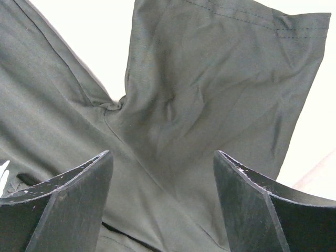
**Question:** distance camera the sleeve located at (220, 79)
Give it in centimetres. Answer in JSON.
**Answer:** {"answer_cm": 17.3}

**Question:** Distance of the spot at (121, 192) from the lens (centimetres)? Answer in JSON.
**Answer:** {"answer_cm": 19.0}

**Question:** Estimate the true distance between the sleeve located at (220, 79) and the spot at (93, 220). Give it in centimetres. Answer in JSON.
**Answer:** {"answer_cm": 13.9}

